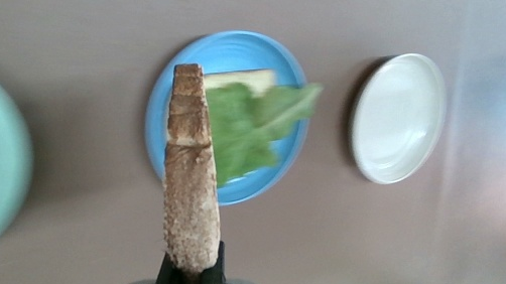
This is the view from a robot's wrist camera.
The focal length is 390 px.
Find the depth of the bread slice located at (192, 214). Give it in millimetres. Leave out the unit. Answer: 129
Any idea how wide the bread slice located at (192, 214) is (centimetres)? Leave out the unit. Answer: 1.7
